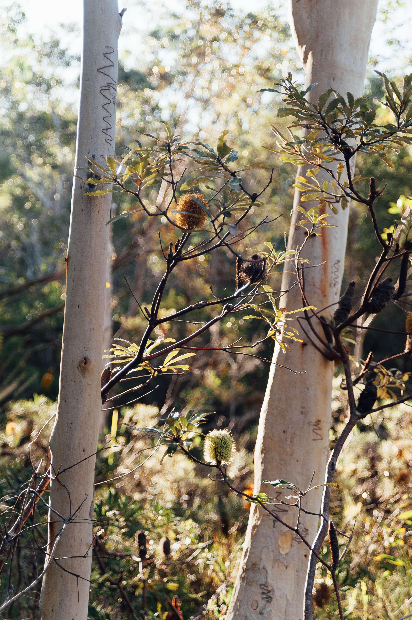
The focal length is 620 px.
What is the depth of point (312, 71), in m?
1.775
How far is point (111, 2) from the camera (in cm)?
138.9
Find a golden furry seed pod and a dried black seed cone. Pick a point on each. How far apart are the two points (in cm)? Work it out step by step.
Golden furry seed pod: at (191, 211), depth ≈ 130.8 cm
Dried black seed cone: at (333, 545), depth ≈ 127.9 cm
Offset across the image ≈ 75.0 cm
Depth offset = 130.8 − 127.9 = 2.9 cm
Total distance = √(offset across the image² + depth offset²) = √(75.0² + 2.9²) = 75.1 cm
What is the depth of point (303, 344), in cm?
167.9
